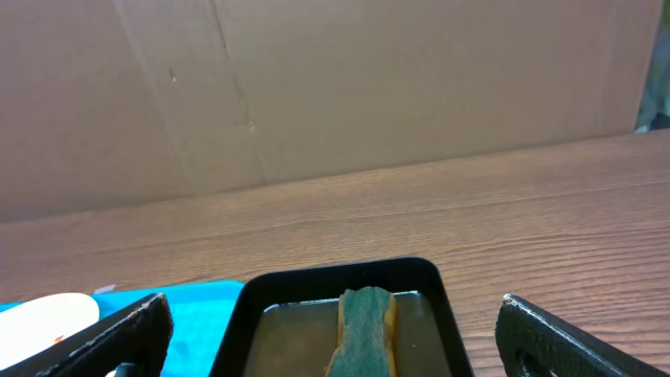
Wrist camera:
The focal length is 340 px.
Input: Is the spot at [185, 51] further back in the scene than the sponge at [365, 318]?
Output: Yes
Input: Is the spot at [285, 311] further back in the scene than the spot at [270, 20]?
Output: No
Input: Is the spot at [225, 178] further back in the scene than the spot at [215, 257]?
Output: Yes
Input: Is the spot at [608, 160] further back in the scene than the spot at [179, 304]?
Output: Yes
